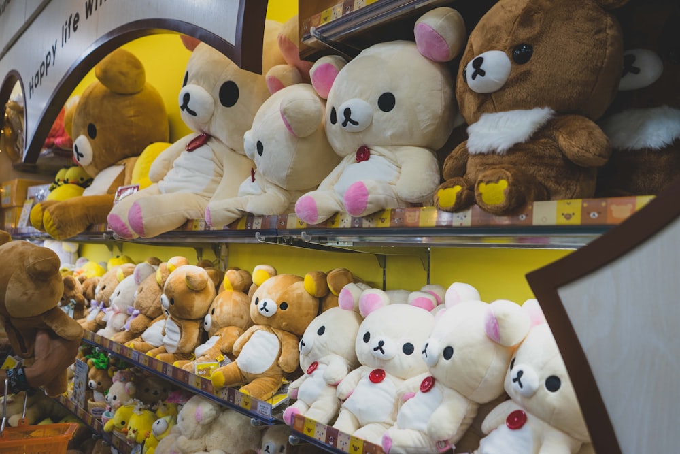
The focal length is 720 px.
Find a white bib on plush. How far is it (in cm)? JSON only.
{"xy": [259, 352], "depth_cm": 158.7}
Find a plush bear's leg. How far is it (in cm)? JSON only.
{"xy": [164, 212], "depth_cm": 163.3}
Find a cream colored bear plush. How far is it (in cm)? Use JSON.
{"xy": [387, 120], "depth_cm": 134.3}
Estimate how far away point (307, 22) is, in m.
1.398
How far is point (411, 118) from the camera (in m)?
1.327
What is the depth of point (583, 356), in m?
0.892
